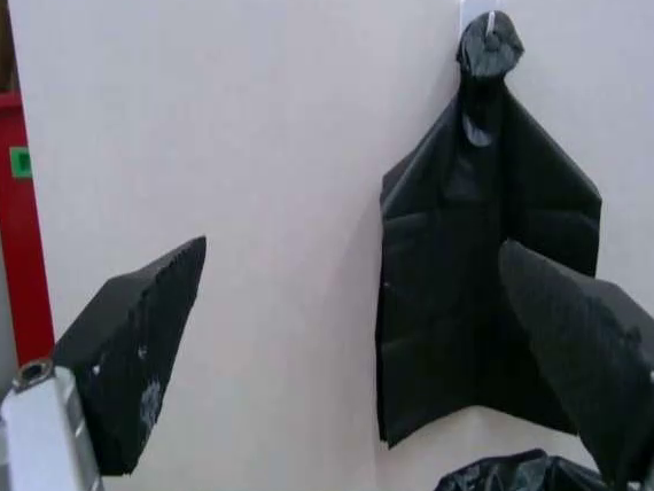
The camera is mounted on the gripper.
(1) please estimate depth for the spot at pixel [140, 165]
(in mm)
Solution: 493
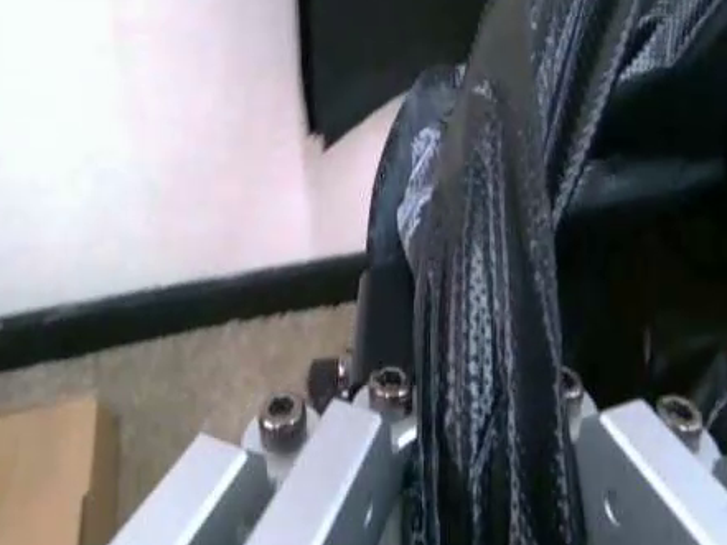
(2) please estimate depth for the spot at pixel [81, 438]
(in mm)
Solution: 435
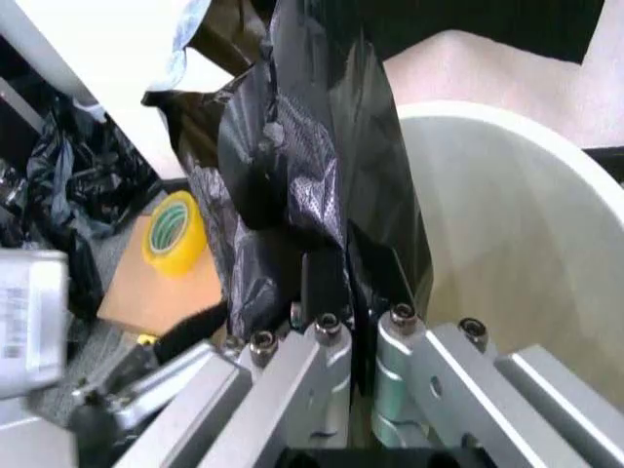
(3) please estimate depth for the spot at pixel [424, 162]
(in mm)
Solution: 287
